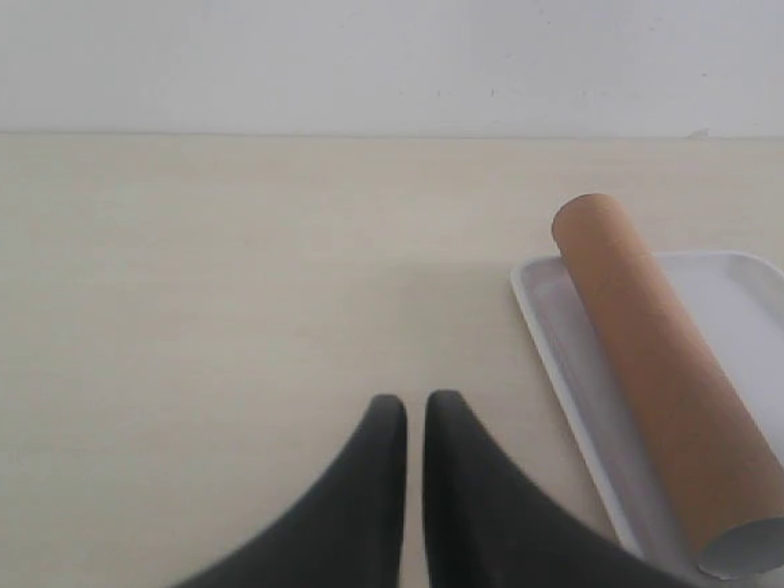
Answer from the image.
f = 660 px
Please give distance of the white tray at pixel 783,354 from the brown cardboard tube at pixel 746,522.
a. 18.6 centimetres b. 10.1 centimetres
a
the brown cardboard tube at pixel 746,522, width
a. 2.3 centimetres b. 20.2 centimetres c. 4.8 centimetres d. 9.8 centimetres
c
Seen from the camera, which is farther off, the white tray at pixel 783,354 or the brown cardboard tube at pixel 746,522?
a. the white tray b. the brown cardboard tube
a
